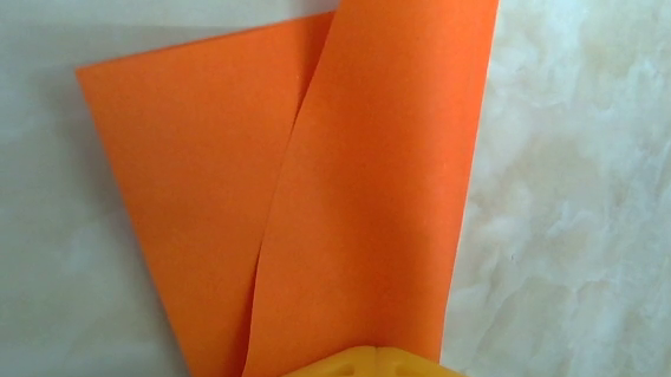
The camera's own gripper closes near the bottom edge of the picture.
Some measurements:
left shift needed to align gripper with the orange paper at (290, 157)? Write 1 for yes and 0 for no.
1
